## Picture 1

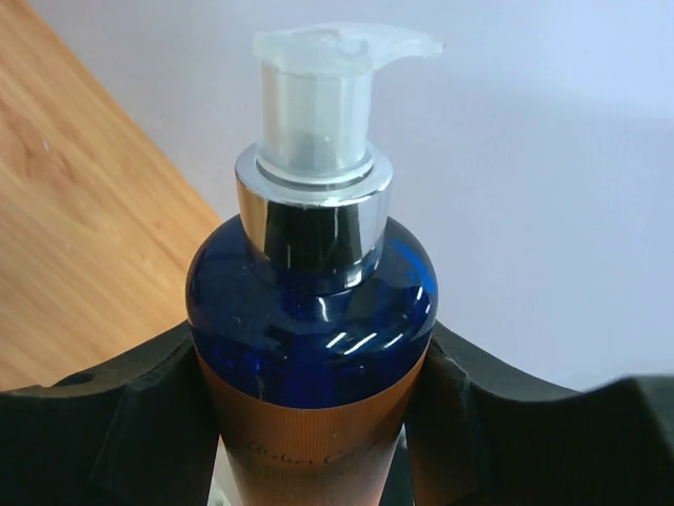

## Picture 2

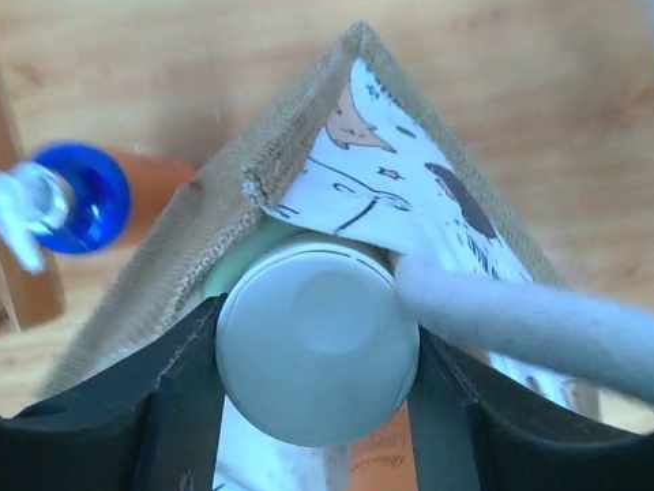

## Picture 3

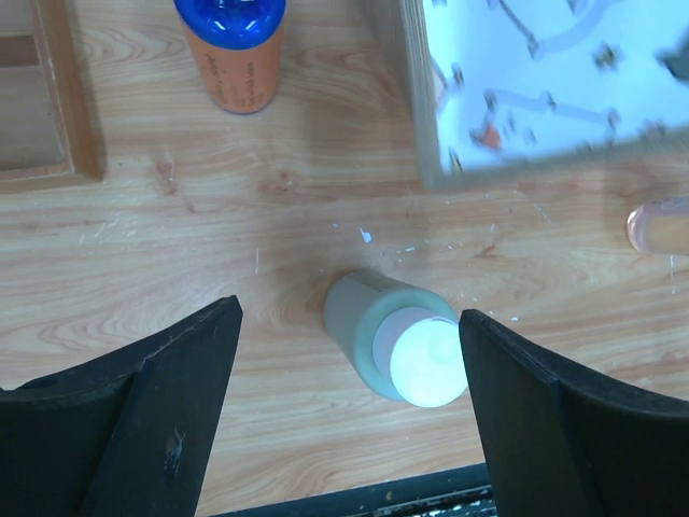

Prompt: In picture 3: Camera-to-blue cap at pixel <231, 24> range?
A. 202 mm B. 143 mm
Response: A. 202 mm

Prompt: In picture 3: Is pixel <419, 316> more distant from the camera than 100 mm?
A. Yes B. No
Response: A. Yes

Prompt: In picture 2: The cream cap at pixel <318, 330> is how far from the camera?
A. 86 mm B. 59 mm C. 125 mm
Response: C. 125 mm

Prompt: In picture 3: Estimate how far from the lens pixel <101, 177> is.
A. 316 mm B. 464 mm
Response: A. 316 mm

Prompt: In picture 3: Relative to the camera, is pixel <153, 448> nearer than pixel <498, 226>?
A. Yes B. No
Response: A. Yes

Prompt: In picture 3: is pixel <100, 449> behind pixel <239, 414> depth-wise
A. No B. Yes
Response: A. No

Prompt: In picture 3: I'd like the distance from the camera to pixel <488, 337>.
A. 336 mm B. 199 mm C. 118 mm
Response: C. 118 mm

